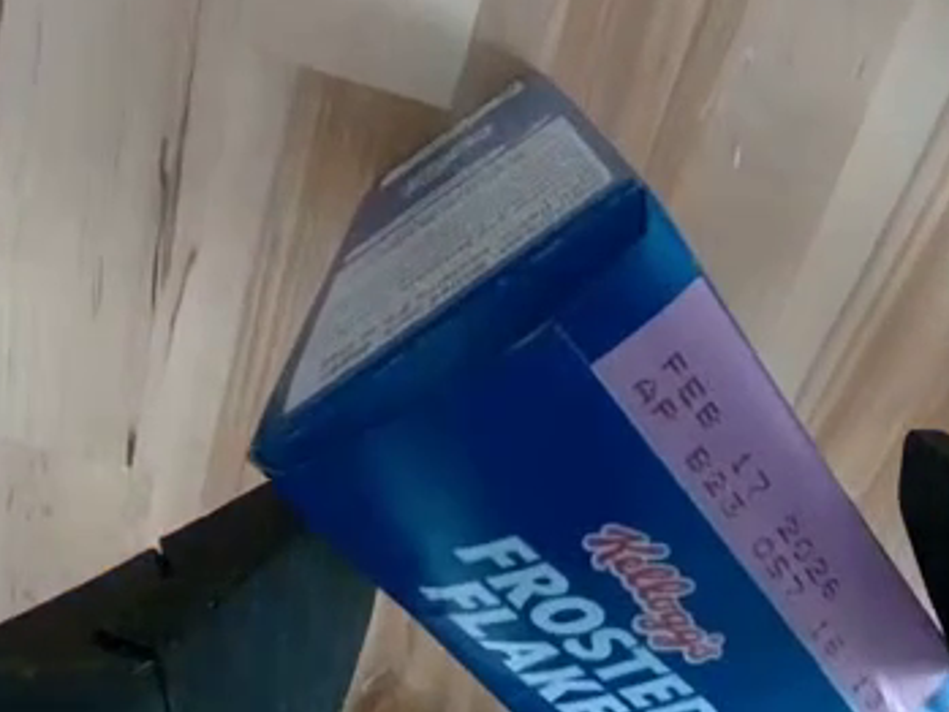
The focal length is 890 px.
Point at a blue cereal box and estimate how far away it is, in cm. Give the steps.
Location: (583, 504)
Edge pixels: (421, 626), (769, 378)
Size in pixels = sqrt((769 - 421)**2 + (626 - 378)**2) = 427 px
Real size ~ 3.9 cm
Depth = focal length * real size / size in pixels = 890 * 3.9 / 427 = 8.1 cm
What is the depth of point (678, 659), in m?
0.084
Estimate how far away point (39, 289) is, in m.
0.190
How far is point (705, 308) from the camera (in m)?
0.074
